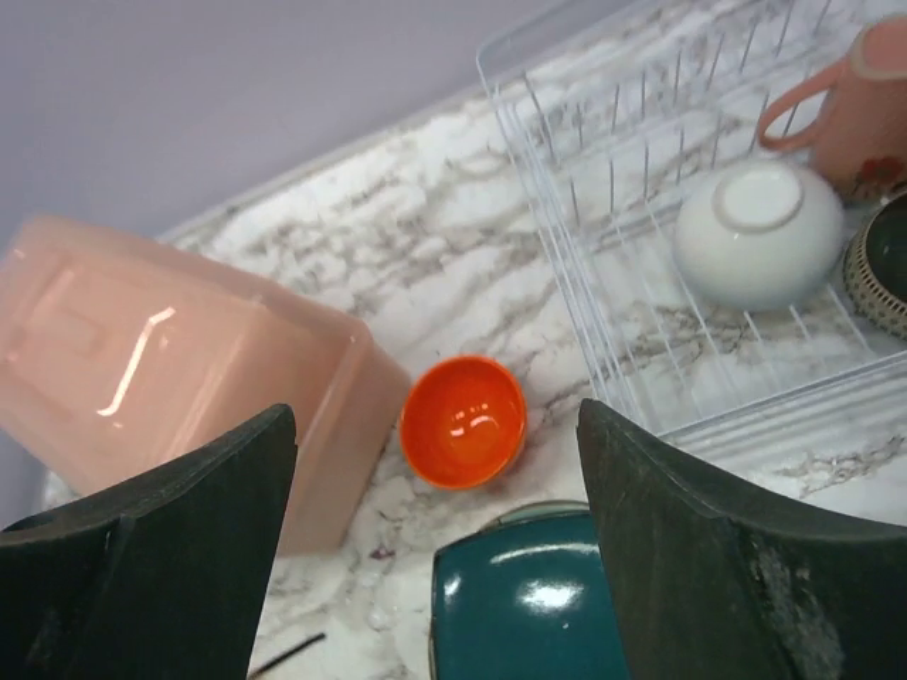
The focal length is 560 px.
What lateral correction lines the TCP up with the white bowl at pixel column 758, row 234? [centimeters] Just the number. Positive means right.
21.2
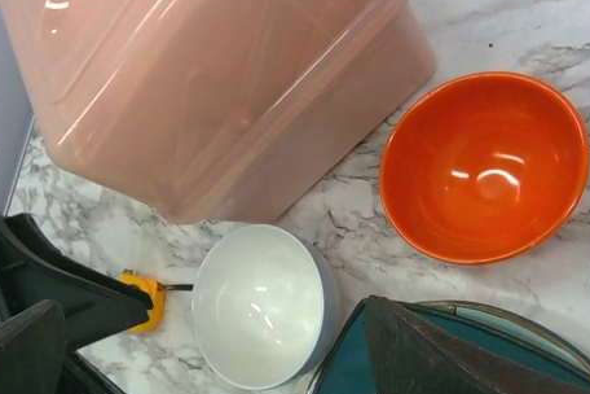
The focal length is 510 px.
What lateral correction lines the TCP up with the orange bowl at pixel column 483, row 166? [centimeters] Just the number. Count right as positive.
16.2
